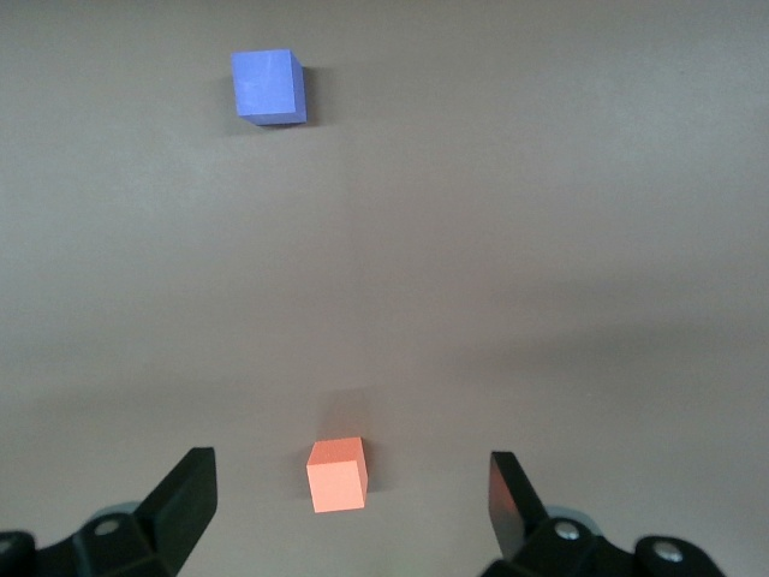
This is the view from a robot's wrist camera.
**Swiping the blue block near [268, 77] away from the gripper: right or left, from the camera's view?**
left

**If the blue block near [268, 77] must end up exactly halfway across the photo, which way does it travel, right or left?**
right

